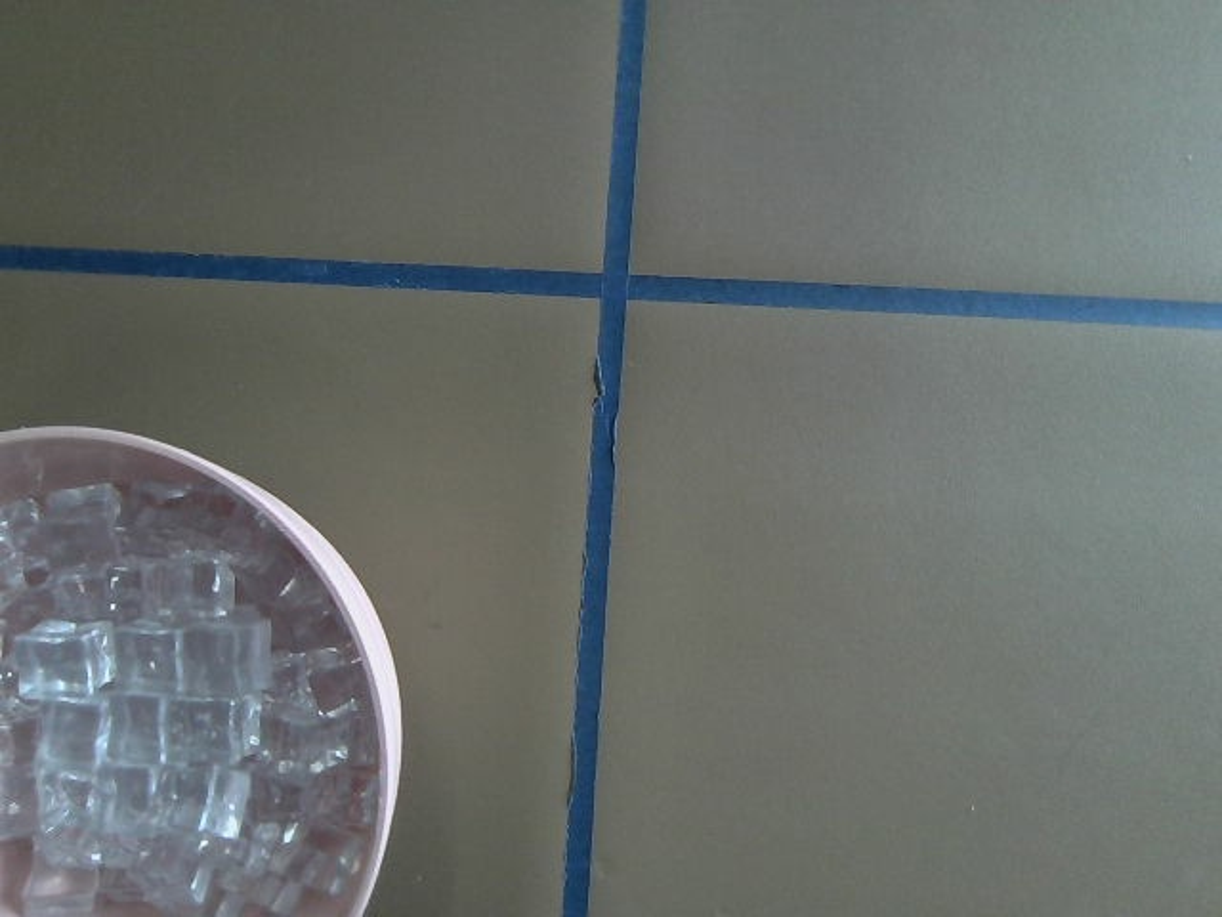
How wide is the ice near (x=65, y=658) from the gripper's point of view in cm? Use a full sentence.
A gripper closing on the ice near (x=65, y=658) needs an opening of about 3.3 cm.

